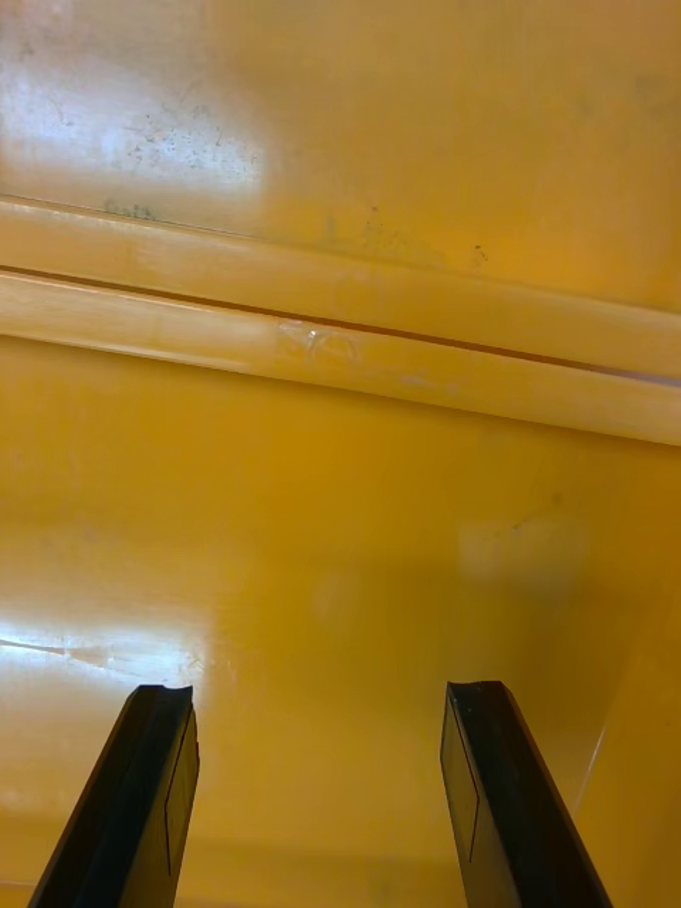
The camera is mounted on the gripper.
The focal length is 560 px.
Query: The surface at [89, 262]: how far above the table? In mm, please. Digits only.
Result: 65
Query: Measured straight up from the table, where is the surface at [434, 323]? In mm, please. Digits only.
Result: 65
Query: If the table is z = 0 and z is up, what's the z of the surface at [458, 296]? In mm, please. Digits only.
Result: 65
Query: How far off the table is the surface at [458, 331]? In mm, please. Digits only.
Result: 65
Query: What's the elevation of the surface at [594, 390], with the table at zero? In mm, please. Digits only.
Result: 66
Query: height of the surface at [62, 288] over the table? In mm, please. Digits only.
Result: 65
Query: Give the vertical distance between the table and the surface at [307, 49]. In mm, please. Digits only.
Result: 0
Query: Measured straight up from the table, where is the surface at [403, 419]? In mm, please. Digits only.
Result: 0
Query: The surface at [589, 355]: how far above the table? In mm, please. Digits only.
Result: 65
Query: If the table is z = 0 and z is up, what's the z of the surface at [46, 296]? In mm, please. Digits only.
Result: 64
